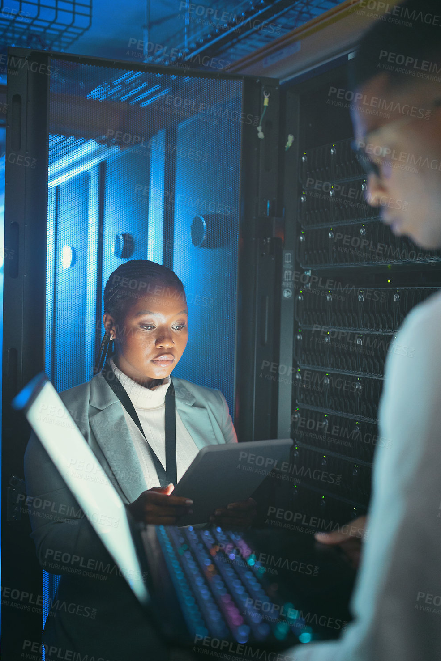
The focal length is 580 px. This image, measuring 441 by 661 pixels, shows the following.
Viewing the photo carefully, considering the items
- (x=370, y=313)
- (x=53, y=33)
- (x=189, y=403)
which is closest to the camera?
(x=370, y=313)

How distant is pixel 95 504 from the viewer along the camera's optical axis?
144cm

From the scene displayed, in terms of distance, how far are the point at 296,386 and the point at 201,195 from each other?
0.59 m

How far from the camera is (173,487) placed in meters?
1.51

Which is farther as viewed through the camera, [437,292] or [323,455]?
[323,455]

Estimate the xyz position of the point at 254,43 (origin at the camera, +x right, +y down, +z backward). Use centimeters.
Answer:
(15, -130, -263)

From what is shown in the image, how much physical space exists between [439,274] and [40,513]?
1091mm

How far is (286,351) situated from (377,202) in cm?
54

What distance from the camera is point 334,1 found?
6.60ft

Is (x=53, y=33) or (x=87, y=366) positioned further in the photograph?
(x=53, y=33)

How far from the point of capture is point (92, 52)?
320 cm

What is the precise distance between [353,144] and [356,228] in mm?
197

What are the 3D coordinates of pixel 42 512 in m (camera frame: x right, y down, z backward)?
(-0.44, 0.45, -1.45)

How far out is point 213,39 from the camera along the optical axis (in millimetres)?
1924

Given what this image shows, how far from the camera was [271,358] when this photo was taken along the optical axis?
1.60 m

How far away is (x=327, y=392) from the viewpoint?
1493 mm

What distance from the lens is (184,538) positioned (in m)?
1.18

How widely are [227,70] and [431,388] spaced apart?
142 cm

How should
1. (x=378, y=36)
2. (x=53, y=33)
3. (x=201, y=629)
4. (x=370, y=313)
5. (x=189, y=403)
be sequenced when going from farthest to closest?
1. (x=53, y=33)
2. (x=189, y=403)
3. (x=370, y=313)
4. (x=378, y=36)
5. (x=201, y=629)

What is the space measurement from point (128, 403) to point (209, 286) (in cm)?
39

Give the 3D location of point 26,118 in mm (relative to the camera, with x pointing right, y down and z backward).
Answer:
(-481, -524, -1452)

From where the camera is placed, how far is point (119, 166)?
1551 mm

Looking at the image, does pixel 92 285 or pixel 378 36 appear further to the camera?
pixel 92 285
